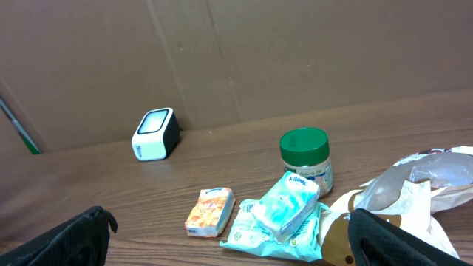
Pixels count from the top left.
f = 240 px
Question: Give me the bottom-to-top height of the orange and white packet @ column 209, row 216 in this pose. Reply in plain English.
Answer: It stands 2.9 centimetres high.

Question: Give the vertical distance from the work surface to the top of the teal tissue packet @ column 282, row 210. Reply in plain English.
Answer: Its top is 6.4 centimetres up.

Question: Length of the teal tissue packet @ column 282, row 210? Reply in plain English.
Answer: Somewhere around 7.5 centimetres.

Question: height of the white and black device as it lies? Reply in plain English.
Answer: It's 8.5 centimetres tall.

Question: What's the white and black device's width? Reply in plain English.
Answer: Looks like 11.3 centimetres.

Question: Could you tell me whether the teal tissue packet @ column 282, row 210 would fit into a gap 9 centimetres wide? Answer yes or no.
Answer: yes

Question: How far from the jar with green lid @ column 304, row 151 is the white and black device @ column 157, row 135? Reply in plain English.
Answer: Somewhere around 37.2 centimetres.

